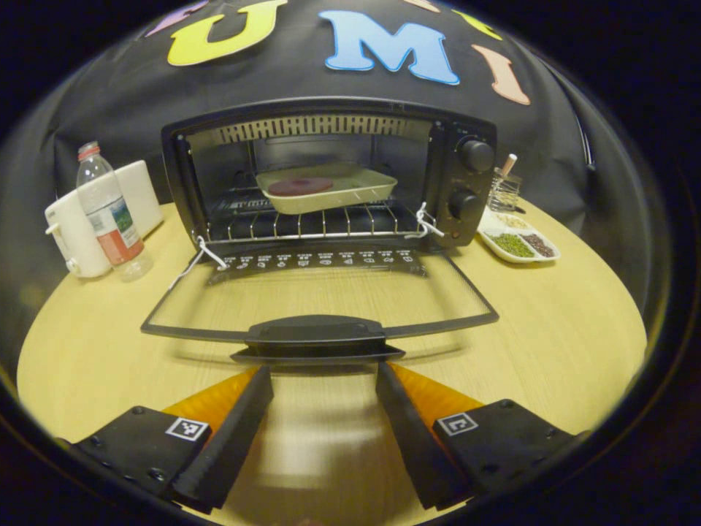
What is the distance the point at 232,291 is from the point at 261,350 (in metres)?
0.125

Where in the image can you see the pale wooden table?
(564, 343)

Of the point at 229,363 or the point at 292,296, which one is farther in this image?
the point at 292,296

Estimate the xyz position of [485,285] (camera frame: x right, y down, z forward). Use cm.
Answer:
(16.9, 3.0, 25.5)

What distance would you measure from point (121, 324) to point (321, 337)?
10.46 inches

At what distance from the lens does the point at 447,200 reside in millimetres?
240

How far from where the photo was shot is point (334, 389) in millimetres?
150

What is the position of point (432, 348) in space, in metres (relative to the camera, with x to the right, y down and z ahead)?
(0.074, 0.084, 0.184)

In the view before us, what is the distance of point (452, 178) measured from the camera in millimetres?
222

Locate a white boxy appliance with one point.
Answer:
(82, 219)

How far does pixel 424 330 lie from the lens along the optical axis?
0.148 metres

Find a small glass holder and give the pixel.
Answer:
[504, 190]

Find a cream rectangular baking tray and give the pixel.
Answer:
(327, 188)

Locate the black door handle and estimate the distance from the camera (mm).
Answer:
[316,337], 138 mm

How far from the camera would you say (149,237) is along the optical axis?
344 millimetres

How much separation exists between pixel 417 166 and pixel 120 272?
0.451 m

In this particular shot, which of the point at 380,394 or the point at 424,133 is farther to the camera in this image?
the point at 424,133

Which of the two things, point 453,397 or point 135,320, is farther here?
point 135,320

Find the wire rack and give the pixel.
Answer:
[301,223]

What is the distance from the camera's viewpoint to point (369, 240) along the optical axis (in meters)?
0.285

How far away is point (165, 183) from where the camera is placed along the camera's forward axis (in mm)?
450

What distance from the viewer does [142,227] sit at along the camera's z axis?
316 millimetres

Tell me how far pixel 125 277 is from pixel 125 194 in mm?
180
